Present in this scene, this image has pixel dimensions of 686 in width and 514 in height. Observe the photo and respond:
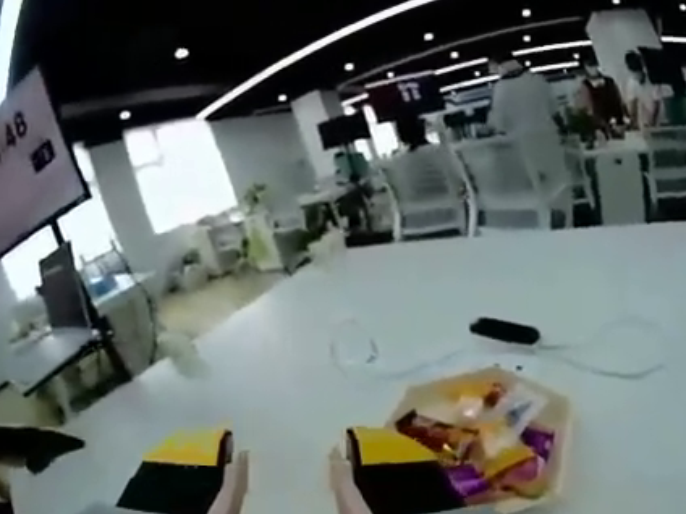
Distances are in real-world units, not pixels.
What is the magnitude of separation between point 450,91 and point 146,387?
6362 mm

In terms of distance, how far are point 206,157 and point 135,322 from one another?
12.546 feet

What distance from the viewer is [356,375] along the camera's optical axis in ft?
1.596

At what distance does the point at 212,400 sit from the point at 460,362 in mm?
395

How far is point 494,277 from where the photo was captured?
67.1cm

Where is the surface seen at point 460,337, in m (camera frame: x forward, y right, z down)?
(0.507, 0.187, 0.122)

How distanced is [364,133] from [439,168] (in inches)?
84.36

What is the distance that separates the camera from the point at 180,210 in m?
4.684

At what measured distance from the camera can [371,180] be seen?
13.790 feet

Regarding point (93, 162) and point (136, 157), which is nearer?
point (93, 162)

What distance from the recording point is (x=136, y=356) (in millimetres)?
1941

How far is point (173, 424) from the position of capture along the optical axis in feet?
1.471

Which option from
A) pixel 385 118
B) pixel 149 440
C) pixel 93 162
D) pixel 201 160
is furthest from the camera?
pixel 201 160

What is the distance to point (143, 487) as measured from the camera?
0.178 ft

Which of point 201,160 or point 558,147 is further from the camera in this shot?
point 201,160

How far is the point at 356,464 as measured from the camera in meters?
0.082

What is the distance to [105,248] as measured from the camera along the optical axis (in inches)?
148.90

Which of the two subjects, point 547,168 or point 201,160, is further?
point 201,160

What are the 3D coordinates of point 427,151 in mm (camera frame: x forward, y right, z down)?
(1942, 519, -628)

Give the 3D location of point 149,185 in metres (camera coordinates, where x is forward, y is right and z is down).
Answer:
(4.347, -2.775, -1.091)

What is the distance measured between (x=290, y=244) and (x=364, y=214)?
1.000 m

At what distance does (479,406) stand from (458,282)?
1.301 ft

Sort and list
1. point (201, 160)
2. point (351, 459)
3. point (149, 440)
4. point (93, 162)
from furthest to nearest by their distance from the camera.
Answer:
1. point (201, 160)
2. point (93, 162)
3. point (149, 440)
4. point (351, 459)
